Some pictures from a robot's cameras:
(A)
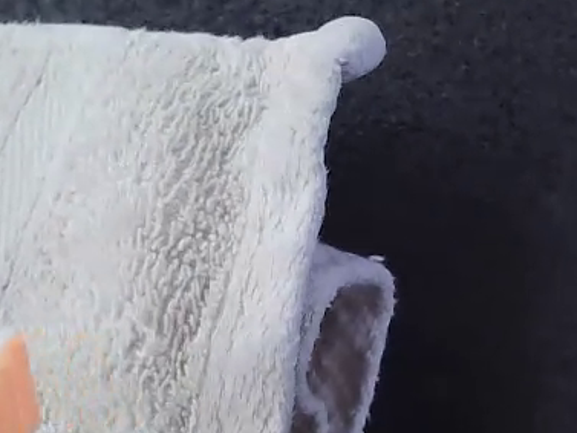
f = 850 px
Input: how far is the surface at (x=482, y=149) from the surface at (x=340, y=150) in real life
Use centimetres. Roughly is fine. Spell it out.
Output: Three centimetres.
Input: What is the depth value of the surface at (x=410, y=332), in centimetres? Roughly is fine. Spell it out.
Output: Fifteen centimetres.
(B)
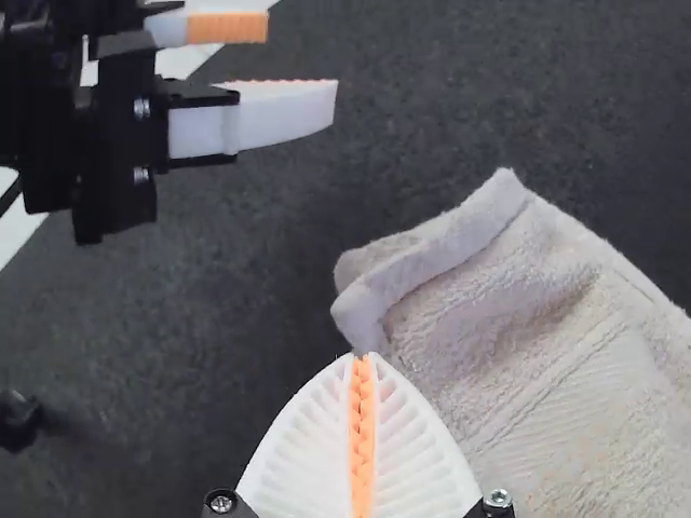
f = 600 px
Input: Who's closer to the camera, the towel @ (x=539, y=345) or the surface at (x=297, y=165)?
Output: The towel @ (x=539, y=345).
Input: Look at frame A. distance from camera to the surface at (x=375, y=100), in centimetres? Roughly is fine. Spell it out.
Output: Sixteen centimetres.
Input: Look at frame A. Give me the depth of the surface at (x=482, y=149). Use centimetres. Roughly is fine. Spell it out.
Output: Sixteen centimetres.
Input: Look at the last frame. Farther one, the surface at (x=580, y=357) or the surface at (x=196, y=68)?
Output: The surface at (x=196, y=68).
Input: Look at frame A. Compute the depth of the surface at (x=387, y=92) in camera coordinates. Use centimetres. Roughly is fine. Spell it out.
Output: Sixteen centimetres.
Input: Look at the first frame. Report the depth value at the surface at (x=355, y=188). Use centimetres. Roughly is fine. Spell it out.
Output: Sixteen centimetres.
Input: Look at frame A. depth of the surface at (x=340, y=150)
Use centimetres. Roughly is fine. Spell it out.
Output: Sixteen centimetres.
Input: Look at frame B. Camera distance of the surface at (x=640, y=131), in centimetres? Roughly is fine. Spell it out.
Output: Twenty-four centimetres.
